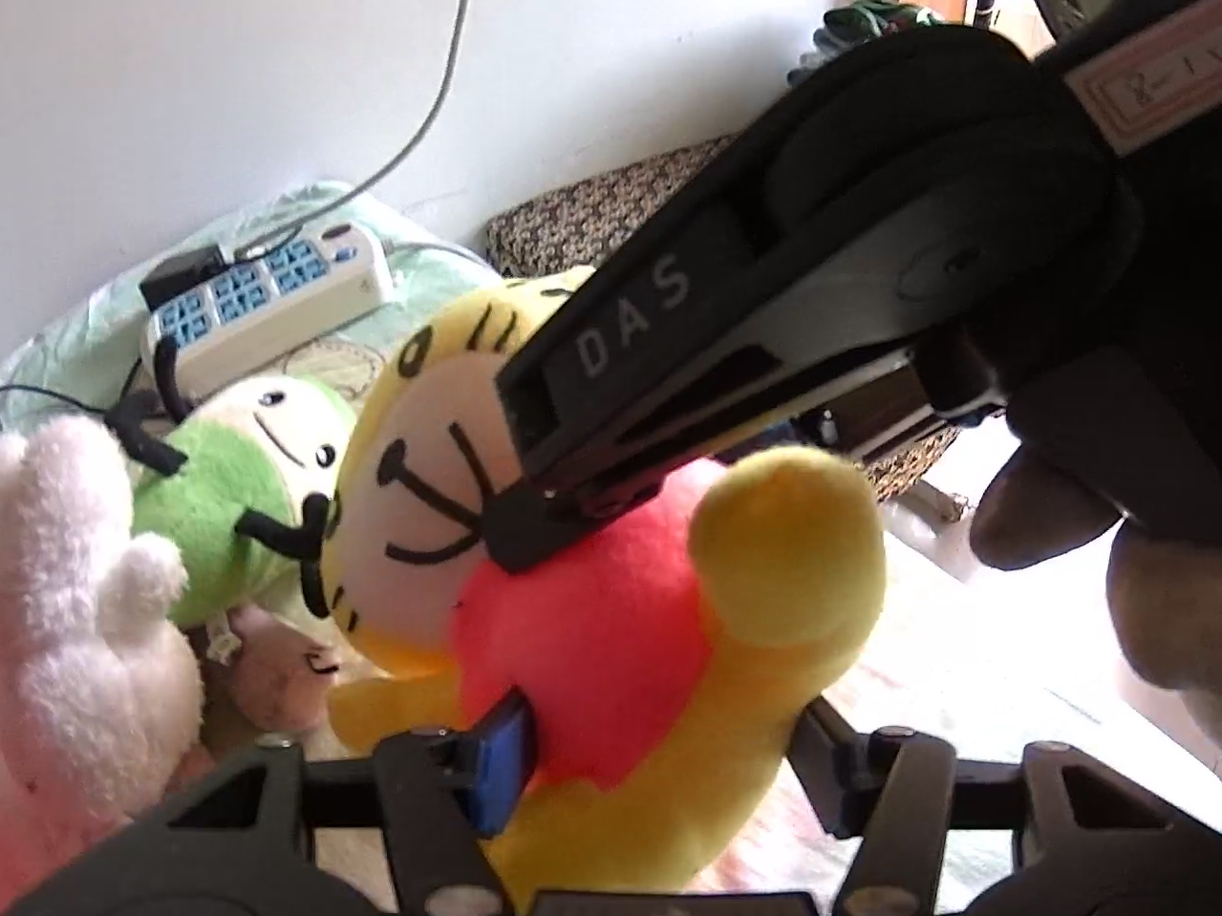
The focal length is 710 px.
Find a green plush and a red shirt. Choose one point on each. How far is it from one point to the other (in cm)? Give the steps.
Green plush: at (214, 500), depth ≈ 20.5 cm
Red shirt: at (615, 653), depth ≈ 12.4 cm
Difference across the image ≈ 15.0 cm
Depth difference = 20.5 - 12.4 = 8.1 cm
Distance = sqrt(difference across the image^2 + depth difference^2) = sqrt(15.0^2 + 8.1^2) = 17.0 cm
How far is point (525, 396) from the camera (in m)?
0.10
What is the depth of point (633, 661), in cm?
12.4
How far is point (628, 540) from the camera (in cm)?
13.3
